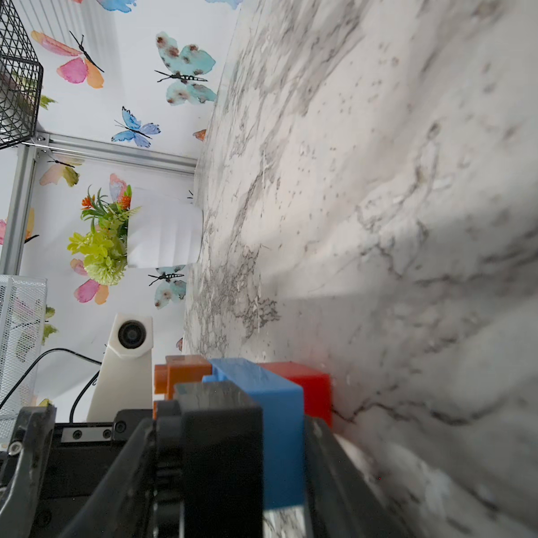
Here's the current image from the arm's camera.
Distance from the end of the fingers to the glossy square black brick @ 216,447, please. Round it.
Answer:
3 centimeters
